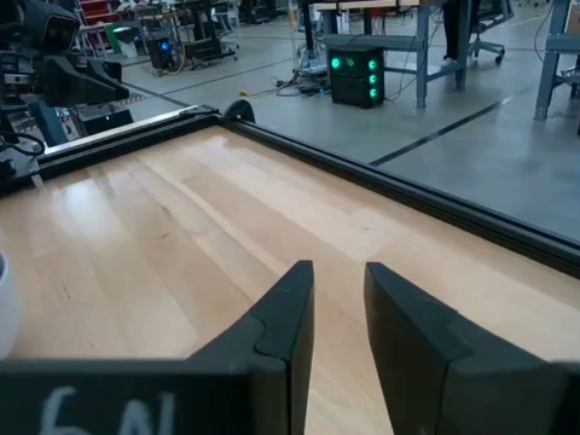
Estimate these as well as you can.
Question: The surface at x=272, y=24 vs the surface at x=80, y=253: is the first one nearer the camera? (Y/N)
Answer: N

Question: Range to the surface at x=314, y=197 (meters)?
Answer: 0.452 metres

Question: depth of the surface at x=157, y=56
(Unit: meters)
Answer: 5.484 metres

Question: Is it the case that the surface at x=174, y=261 is closer to the camera than the surface at x=0, y=274? (Y/N)
Answer: N

